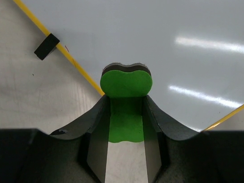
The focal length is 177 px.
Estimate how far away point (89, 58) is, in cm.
24.9
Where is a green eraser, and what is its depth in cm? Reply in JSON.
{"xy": [126, 85], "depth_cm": 13.1}
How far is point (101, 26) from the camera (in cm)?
25.0
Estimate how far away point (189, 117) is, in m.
0.274
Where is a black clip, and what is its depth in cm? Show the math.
Location: (46, 46)
Endpoints: (38, 57), (56, 36)
Apparent span = sqrt((56 - 38)**2 + (57 - 36)**2) = 28 px
True span ~ 3.3 cm
Distance = focal length * true span / apparent span = 177 * 3.3 / 28 = 20.9 cm
